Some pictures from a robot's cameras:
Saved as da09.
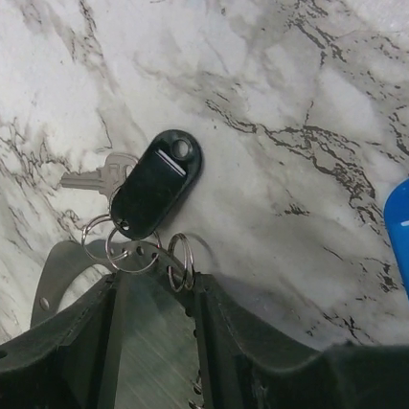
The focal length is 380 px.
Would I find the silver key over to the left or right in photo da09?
left
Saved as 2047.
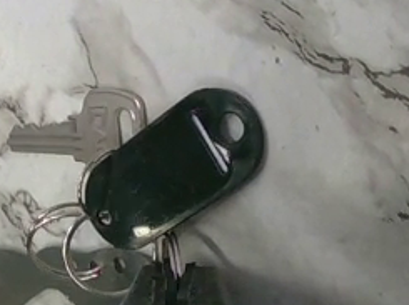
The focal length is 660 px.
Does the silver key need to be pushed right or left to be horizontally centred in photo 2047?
right
